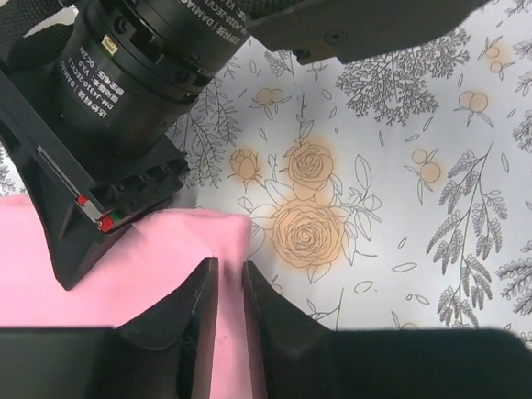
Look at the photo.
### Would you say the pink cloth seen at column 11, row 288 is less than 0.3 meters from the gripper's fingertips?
Yes.

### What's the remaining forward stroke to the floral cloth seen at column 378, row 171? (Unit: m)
Ignoring sideways offset, the floral cloth seen at column 378, row 171 is ahead of the fingertips along the approach axis by 0.074 meters.

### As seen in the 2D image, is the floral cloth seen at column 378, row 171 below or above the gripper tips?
The floral cloth seen at column 378, row 171 appears above the gripper tips in the 2D image.

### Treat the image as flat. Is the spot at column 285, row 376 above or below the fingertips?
The spot at column 285, row 376 appears below the fingertips in the image.

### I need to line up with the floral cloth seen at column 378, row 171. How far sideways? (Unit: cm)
The lateral shift required before the jaws line up with the floral cloth seen at column 378, row 171 is 8.6 centimeters right.

